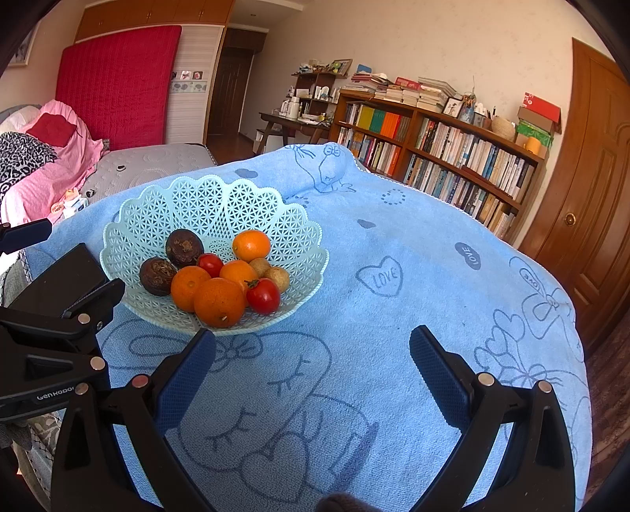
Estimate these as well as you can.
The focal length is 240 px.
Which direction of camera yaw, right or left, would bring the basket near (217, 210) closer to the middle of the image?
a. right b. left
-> b. left
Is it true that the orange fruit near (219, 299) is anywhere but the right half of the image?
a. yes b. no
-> a. yes
